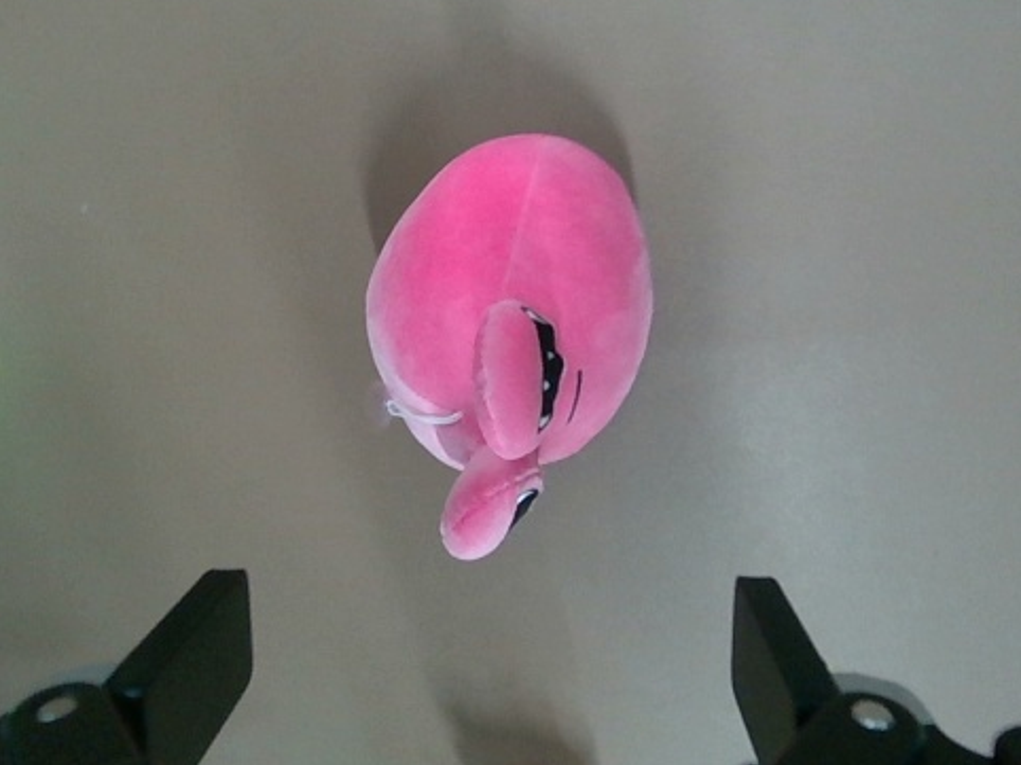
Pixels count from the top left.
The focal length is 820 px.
> is the toy thinner than 400mm across
(yes/no)
Yes
> What's the camera depth reading for the toy?
Roughly 334mm
